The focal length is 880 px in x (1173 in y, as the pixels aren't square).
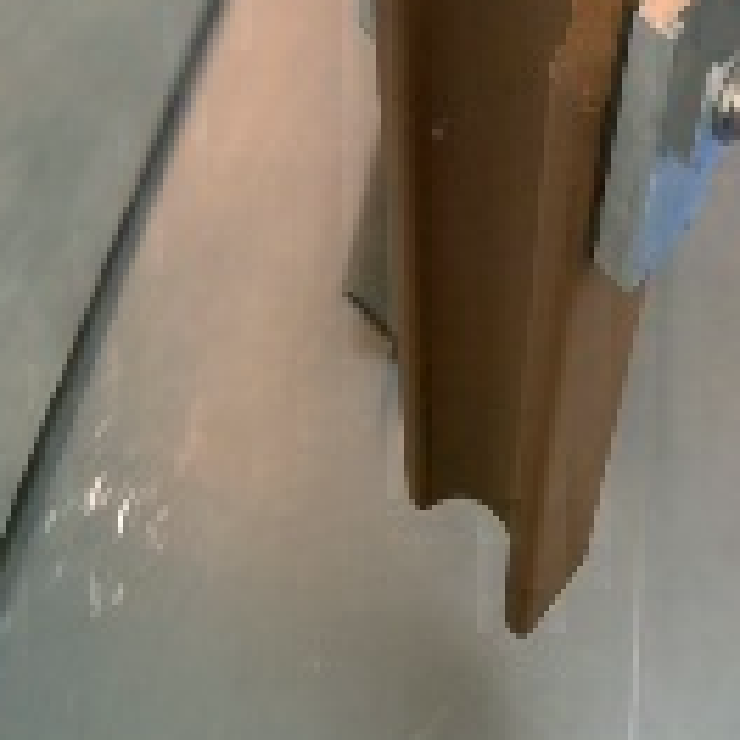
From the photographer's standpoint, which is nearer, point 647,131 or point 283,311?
point 647,131

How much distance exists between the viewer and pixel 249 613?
1.152 ft

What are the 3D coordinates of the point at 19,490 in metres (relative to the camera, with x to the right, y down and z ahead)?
(-0.143, 0.037, 0.381)

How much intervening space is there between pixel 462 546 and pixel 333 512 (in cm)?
5.4

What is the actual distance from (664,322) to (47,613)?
272mm

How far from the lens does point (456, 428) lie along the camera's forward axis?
228mm

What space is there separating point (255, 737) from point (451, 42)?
0.239 metres

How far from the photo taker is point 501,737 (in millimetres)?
322

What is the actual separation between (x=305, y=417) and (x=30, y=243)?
0.132 metres

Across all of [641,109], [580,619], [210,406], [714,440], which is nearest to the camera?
[641,109]

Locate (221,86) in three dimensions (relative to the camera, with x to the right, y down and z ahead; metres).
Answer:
(-0.079, -0.114, 0.472)

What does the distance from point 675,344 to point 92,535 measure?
25.4 cm

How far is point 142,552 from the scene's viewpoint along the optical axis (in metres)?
0.366

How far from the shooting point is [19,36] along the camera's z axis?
1.351 ft

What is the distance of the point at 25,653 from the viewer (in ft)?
1.160

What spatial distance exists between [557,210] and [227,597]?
25.6cm

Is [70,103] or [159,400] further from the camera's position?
[70,103]

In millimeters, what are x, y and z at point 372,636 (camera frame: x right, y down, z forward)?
(2, 75, 342)

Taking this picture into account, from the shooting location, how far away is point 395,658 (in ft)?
1.108

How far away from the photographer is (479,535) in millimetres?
354

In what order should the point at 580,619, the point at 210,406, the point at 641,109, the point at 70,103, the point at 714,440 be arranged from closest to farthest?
1. the point at 641,109
2. the point at 580,619
3. the point at 714,440
4. the point at 210,406
5. the point at 70,103

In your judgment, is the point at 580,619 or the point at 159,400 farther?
the point at 159,400

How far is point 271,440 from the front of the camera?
1.250 ft
